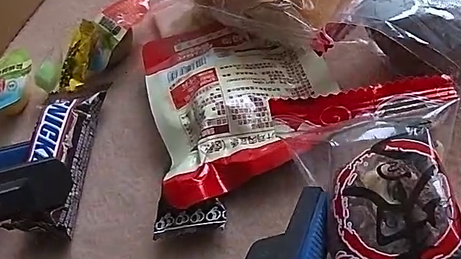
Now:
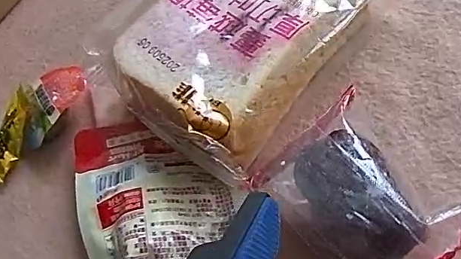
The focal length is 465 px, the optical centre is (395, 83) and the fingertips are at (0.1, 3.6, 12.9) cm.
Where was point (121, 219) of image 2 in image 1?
[196, 94]
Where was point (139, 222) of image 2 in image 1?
[215, 91]
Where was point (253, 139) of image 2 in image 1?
[321, 3]
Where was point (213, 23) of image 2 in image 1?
out of view
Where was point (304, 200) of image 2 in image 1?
[375, 39]
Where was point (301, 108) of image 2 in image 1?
out of view
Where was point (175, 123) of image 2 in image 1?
out of view
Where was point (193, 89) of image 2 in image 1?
out of view
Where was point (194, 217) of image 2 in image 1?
[268, 84]
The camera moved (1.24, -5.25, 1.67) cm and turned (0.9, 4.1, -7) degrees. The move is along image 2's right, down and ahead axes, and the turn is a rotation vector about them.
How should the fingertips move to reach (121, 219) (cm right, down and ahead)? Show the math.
Match in image 1: (196, 94)
Lens distortion: too large to triangulate
Depth ≈ 14.2 cm
Right of the camera ≈ -9.9 cm
Down from the camera ≈ 4.9 cm
From the fingertips = (right, down, depth) - fingertips = (-9.9, 4.9, 14.2) - (0.1, 3.6, 12.9) = (-10.0, 1.3, 1.3) cm
If I closed now, would that point be between the fingertips? no
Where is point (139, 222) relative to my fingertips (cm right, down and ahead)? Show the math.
Match in image 1: (215, 91)
Lens distortion: too large to triangulate
Depth ≈ 14.1 cm
Right of the camera ≈ -9.0 cm
Down from the camera ≈ 4.9 cm
From the fingertips = (right, down, depth) - fingertips = (-9.0, 4.9, 14.1) - (0.1, 3.6, 12.9) = (-9.1, 1.3, 1.2) cm
If I closed now, would that point be between the fingertips? no
